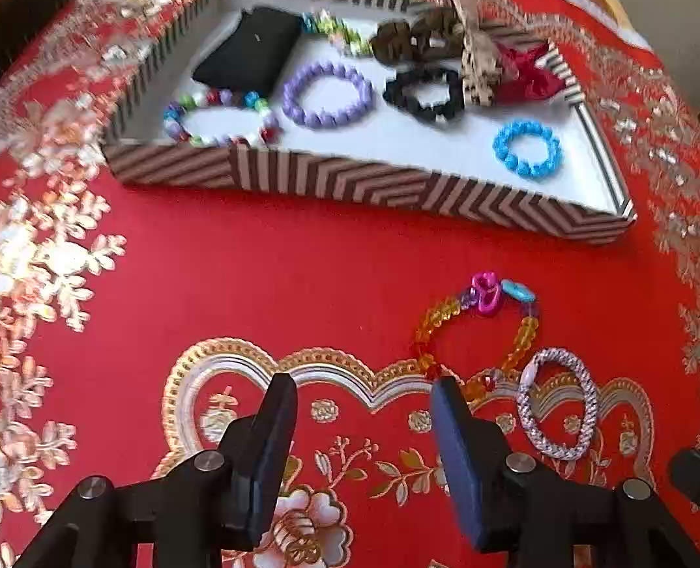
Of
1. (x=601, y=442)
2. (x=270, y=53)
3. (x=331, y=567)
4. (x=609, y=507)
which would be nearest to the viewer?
(x=609, y=507)

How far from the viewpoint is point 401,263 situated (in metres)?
0.215

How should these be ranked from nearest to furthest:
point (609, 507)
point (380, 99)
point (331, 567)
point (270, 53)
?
point (609, 507) < point (331, 567) < point (270, 53) < point (380, 99)

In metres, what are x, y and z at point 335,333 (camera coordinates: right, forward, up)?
(-0.007, 0.193, -0.024)

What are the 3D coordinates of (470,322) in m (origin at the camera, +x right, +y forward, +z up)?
(0.064, 0.205, -0.020)

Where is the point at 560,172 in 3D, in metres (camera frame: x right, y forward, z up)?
(0.161, 0.270, 0.087)

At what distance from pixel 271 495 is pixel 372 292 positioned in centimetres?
13.6

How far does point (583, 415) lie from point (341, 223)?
0.579ft

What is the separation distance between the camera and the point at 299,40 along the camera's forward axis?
293 millimetres

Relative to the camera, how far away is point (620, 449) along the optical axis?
185 mm

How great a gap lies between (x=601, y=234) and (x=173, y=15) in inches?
16.55

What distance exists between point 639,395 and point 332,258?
21.2 cm

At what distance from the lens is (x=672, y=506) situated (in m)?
0.170

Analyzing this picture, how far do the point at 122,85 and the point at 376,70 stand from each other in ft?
0.668

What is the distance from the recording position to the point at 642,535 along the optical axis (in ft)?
0.166

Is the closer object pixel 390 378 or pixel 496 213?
pixel 390 378

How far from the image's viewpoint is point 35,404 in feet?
0.499

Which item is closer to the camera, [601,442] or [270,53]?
[601,442]

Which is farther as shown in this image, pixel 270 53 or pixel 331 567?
pixel 270 53

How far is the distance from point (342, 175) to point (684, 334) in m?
0.278

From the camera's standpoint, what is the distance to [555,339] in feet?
0.687

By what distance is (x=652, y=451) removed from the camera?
187 mm

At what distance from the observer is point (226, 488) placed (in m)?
0.073
